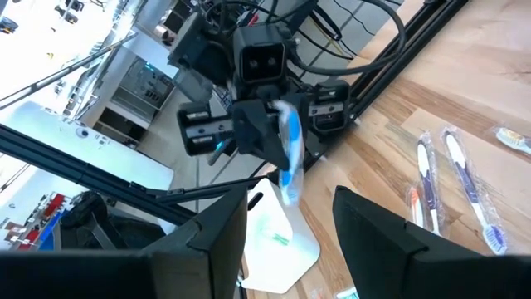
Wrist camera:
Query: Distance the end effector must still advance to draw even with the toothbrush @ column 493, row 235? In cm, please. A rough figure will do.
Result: 15 centimetres
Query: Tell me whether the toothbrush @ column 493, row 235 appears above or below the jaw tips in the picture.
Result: below
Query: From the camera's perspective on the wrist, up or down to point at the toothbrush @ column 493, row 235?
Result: down
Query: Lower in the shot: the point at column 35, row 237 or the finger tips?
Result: the point at column 35, row 237
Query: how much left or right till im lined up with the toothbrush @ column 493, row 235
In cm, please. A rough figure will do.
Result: right: 24 centimetres
